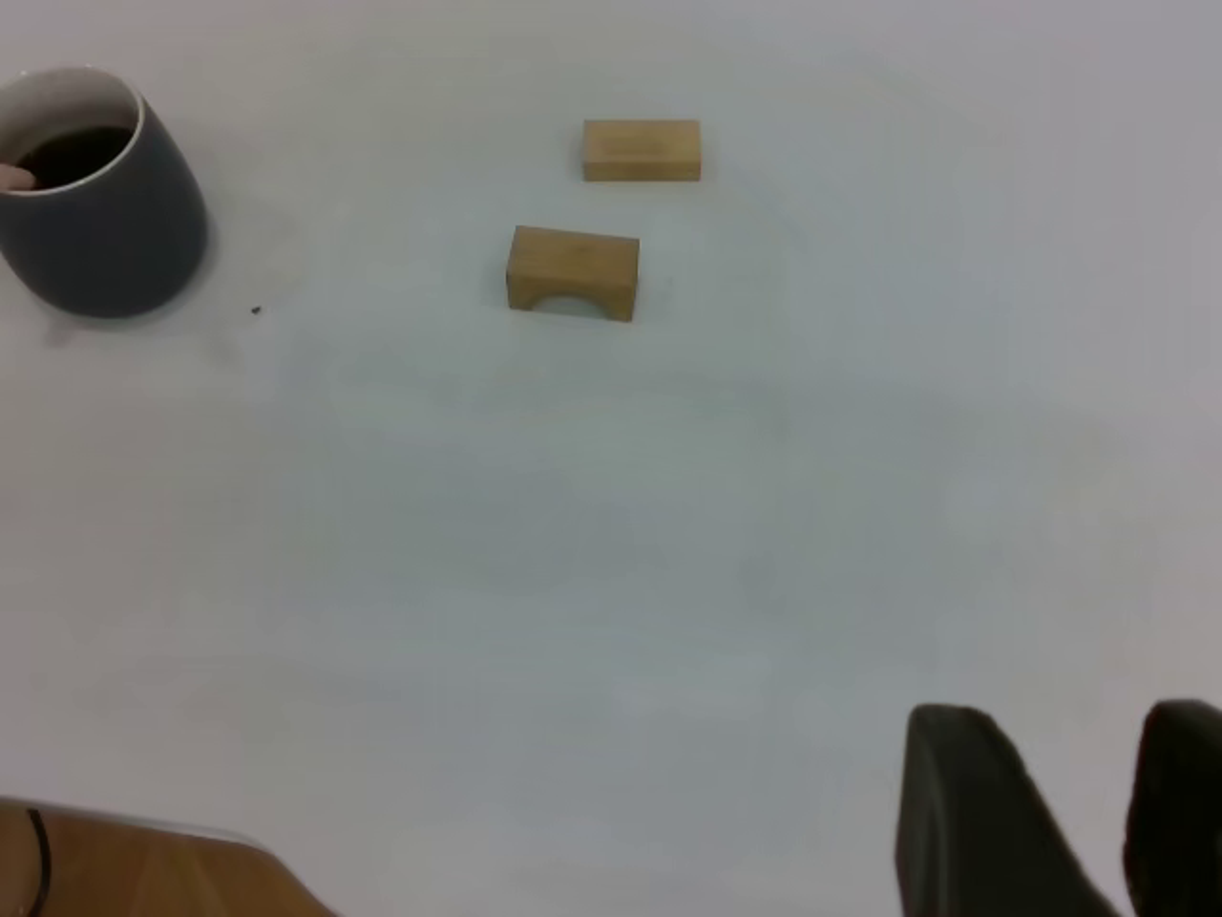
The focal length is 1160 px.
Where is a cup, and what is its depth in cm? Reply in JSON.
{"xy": [105, 228], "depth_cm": 51.3}
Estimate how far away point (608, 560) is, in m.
0.508
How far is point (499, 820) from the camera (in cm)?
45.5
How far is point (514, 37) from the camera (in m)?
0.659
